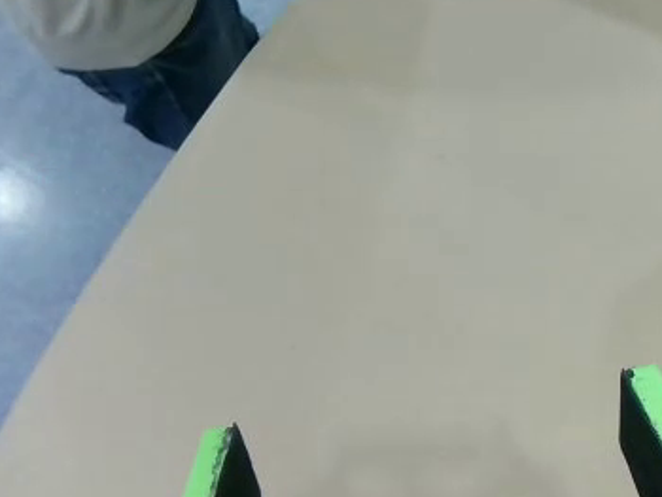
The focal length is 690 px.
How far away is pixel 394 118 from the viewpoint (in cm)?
50.1

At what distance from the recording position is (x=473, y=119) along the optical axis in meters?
0.491

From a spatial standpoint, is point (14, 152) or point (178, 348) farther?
point (14, 152)

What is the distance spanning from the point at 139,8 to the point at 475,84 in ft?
1.225

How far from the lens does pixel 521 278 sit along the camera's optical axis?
1.468ft

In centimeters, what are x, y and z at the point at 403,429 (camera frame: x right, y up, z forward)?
(4.5, -11.7, 42.9)

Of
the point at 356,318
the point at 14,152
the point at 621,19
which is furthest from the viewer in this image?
the point at 14,152

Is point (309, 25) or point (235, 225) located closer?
point (235, 225)

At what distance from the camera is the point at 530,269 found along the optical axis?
44.8cm

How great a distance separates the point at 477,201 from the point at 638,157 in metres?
0.124

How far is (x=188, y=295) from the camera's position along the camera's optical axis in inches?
18.96

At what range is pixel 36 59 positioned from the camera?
70.41 inches

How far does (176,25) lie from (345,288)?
1.394 ft

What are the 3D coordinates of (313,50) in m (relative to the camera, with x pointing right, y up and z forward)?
(-0.015, 0.157, 0.532)

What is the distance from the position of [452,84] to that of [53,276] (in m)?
1.321

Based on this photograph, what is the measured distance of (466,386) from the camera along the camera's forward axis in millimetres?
431

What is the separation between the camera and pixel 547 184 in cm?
46.6

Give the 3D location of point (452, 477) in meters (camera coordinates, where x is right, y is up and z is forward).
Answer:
(0.075, -0.145, 0.414)

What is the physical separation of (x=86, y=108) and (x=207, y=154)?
4.367 ft

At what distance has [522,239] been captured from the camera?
45.5 centimetres

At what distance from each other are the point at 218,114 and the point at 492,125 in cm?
21.1

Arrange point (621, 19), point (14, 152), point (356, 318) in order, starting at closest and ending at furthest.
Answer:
1. point (356, 318)
2. point (621, 19)
3. point (14, 152)

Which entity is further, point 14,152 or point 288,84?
point 14,152
